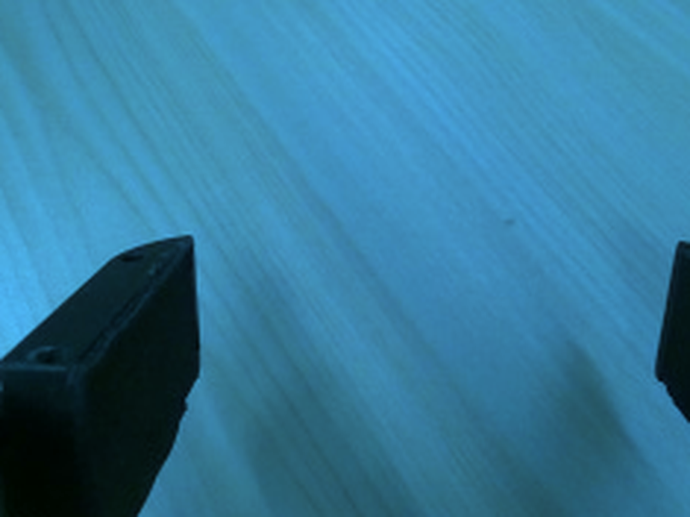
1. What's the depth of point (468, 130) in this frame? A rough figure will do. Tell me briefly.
14 cm, roughly.
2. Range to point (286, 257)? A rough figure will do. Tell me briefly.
Approximately 13 cm.
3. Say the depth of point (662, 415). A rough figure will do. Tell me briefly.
I'd estimate 12 cm.
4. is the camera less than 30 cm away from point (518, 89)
Yes.
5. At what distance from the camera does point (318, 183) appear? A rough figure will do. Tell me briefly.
Somewhere near 13 cm.
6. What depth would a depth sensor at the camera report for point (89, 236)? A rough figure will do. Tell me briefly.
Roughly 13 cm from the viewpoint.
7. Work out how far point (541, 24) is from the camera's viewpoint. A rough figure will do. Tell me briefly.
15 cm, roughly.
